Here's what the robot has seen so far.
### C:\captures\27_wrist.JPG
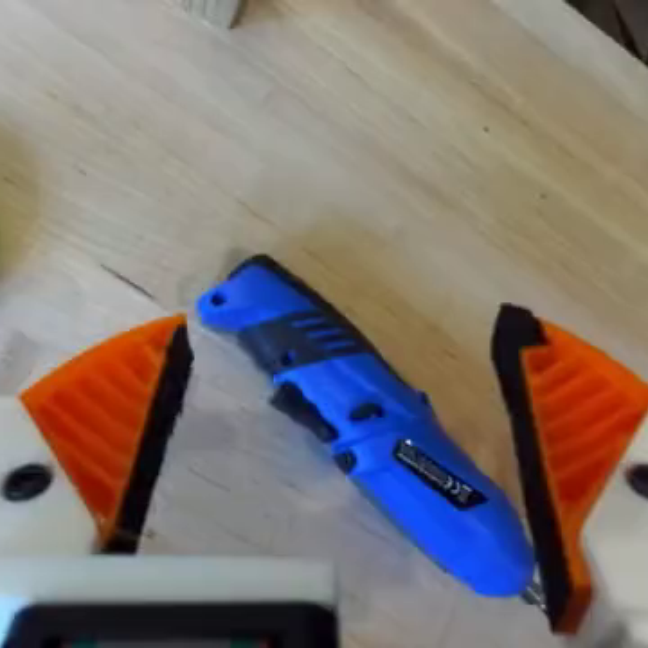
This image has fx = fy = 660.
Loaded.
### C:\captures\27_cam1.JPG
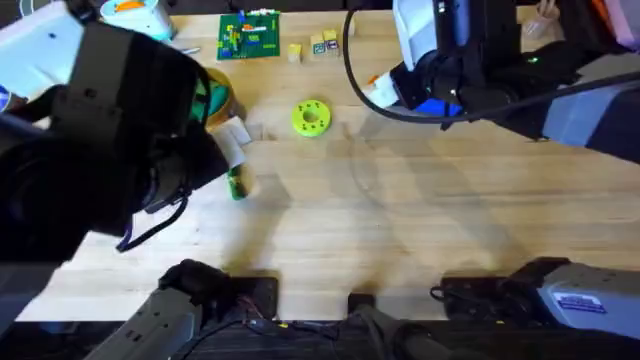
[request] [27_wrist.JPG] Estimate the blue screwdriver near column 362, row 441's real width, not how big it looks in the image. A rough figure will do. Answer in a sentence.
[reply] In reality, the blue screwdriver near column 362, row 441 is 52 mm wide.
